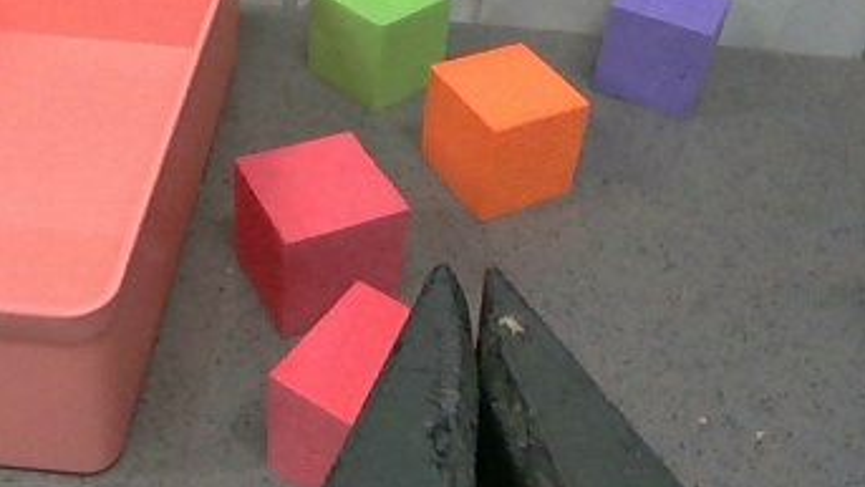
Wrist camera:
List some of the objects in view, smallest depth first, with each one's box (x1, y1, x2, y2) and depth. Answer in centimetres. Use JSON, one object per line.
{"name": "red cube", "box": [235, 131, 411, 336], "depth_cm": 42.9}
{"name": "orange cube", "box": [421, 43, 590, 220], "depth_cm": 49.3}

